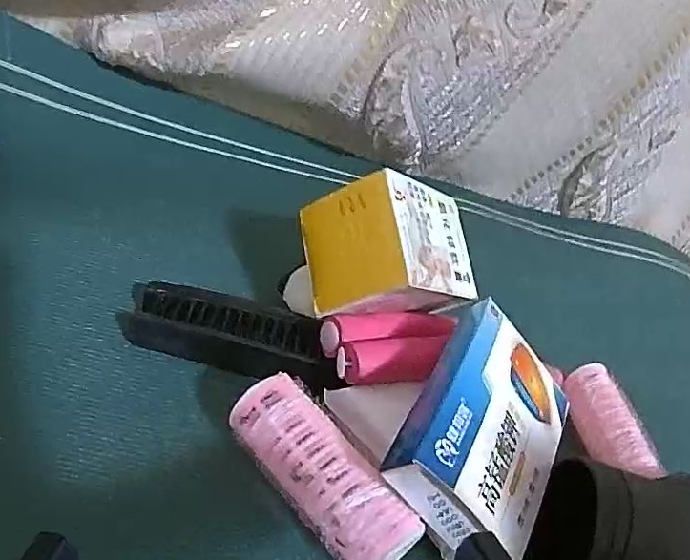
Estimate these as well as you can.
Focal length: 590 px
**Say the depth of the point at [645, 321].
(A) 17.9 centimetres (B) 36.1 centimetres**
(B)

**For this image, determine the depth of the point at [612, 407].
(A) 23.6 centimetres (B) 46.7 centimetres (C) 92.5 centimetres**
(A)

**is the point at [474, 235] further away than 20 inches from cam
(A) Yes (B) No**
(B)

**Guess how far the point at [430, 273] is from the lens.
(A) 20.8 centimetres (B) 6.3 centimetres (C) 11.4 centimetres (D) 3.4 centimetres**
(A)

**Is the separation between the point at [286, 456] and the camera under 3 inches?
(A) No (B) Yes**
(A)

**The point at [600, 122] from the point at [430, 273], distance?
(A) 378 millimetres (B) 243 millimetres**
(B)

